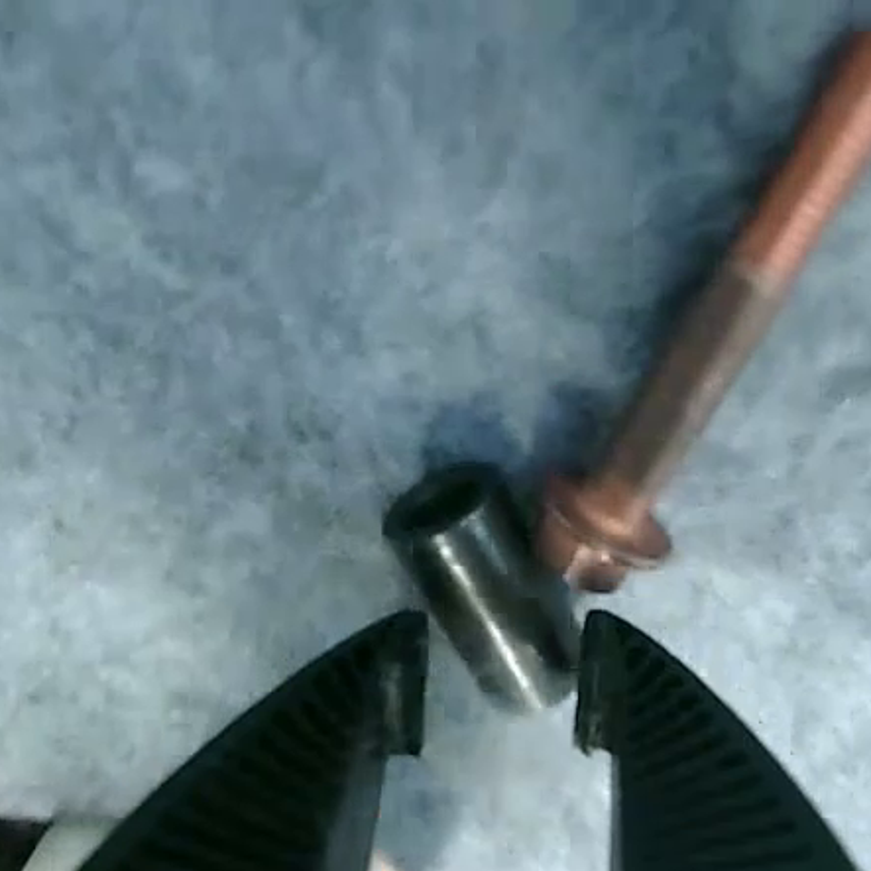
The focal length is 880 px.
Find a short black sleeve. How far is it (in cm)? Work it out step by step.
Pixel: (488, 580)
Edges: (427, 475), (561, 700)
Span in pixels = sqrt((561 - 427)**2 + (700 - 475)**2) = 262 px
True span ~ 3.8 cm
Depth = focal length * true span / span in pixels = 880 * 3.8 / 262 = 12.8 cm
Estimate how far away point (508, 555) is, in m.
0.121
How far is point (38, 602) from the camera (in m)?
0.145
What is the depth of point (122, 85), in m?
0.107
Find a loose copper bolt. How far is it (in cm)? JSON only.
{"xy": [734, 327], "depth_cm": 11.1}
